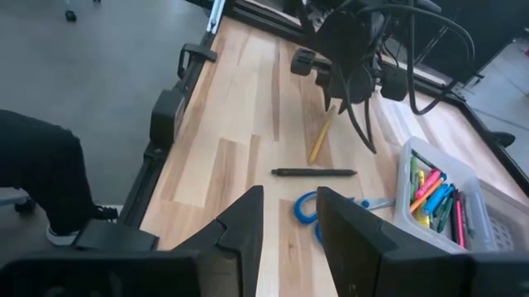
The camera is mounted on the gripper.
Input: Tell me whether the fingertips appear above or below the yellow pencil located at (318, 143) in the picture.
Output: In the picture, the fingertips are below the yellow pencil located at (318, 143).
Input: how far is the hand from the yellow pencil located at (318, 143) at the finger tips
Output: approx 33.6 centimeters
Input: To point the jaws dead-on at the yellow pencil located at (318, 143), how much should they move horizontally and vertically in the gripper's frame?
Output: It's 7.5 centimeters right and 8.8 centimeters down.
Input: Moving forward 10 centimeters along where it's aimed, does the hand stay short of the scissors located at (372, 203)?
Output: yep
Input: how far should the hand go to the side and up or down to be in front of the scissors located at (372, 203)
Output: Slide 14.4 centimeters right and 15.2 centimeters down.
